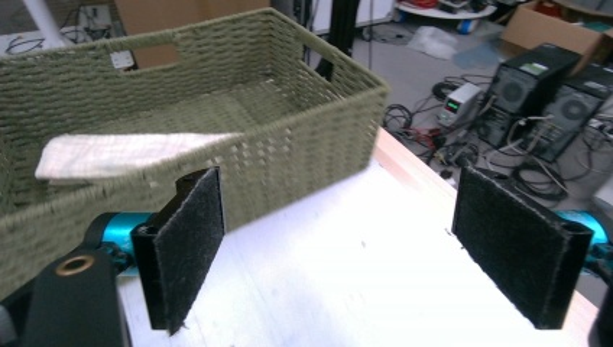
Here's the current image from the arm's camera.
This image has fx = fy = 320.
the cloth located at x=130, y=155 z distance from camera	36 cm.
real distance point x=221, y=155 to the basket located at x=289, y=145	6 cm.
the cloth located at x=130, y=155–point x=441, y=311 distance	37 cm.
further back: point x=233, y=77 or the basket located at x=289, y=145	Point x=233, y=77.
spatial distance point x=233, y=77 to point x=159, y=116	13 cm.
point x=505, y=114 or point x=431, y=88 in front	Point x=505, y=114.
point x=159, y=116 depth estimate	45 cm.
